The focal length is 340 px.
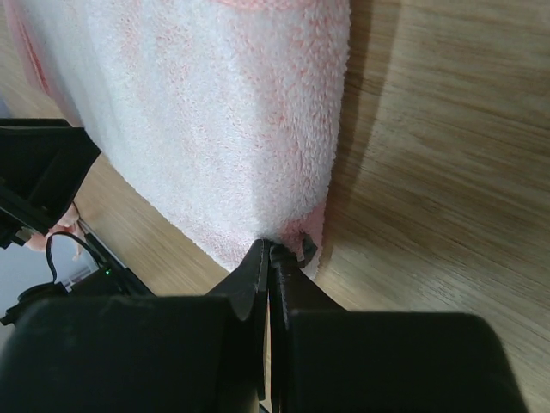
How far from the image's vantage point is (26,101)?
15.73 inches

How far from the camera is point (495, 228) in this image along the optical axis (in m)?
0.087

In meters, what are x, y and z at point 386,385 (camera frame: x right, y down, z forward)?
(0.010, 0.016, 0.030)

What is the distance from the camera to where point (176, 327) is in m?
0.033

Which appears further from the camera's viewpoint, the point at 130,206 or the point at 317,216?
the point at 130,206

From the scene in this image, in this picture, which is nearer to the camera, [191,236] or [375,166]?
[375,166]

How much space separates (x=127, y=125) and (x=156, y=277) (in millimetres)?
243

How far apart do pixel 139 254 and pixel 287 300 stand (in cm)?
34.4

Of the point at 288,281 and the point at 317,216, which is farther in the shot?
the point at 317,216

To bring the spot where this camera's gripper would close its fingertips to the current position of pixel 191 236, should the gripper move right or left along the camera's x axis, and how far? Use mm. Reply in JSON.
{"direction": "left", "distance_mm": 46}

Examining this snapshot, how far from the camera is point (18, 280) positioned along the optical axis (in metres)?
0.720

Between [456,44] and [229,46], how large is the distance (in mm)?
63

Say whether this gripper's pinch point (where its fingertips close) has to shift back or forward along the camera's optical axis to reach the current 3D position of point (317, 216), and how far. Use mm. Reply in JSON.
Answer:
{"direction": "back", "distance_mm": 21}

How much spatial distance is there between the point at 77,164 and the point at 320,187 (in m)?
0.189

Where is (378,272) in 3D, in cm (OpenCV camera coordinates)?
(3.8, 2.5, 12.6)

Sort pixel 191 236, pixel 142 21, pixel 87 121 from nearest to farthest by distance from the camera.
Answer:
pixel 142 21
pixel 191 236
pixel 87 121

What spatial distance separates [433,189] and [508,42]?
3.9 cm

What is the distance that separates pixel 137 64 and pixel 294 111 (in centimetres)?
8.4

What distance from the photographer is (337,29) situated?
8.7 centimetres

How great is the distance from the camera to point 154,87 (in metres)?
0.145

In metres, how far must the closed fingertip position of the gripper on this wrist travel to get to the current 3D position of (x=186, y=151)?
0.058

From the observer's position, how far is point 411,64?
0.266 ft

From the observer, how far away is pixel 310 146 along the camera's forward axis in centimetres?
11.0

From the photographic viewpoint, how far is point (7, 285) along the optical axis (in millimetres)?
708

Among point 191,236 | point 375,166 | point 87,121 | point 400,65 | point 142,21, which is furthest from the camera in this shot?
point 87,121

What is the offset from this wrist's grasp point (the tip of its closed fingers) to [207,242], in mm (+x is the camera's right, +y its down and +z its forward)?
(-35, 2, 35)

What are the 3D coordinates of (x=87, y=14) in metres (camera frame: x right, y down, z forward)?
(-0.086, -0.088, 0.152)
